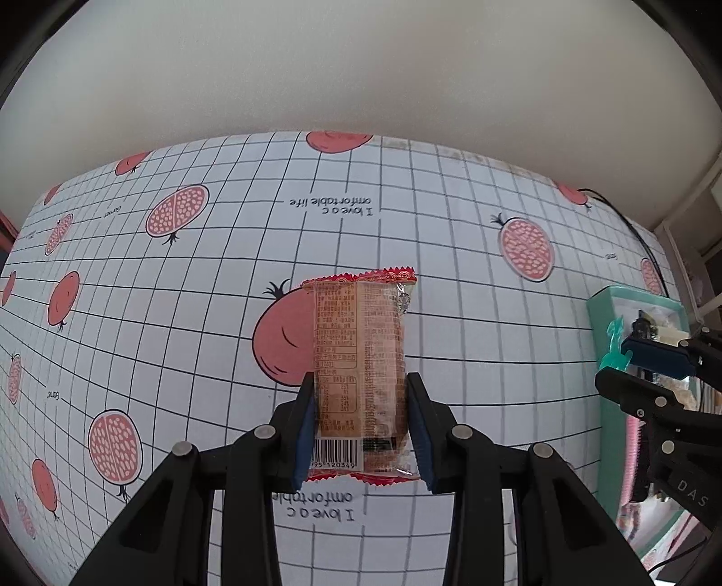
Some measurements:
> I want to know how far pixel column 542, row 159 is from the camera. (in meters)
0.298 m.
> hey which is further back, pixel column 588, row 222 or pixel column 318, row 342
Pixel column 588, row 222.
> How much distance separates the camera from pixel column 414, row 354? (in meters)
0.168 m.
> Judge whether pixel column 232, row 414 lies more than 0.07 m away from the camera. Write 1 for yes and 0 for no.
1
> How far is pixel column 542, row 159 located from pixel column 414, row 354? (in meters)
0.365 m.
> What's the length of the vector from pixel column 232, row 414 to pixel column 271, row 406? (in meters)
0.026 m.
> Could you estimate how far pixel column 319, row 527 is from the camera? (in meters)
0.125 m.
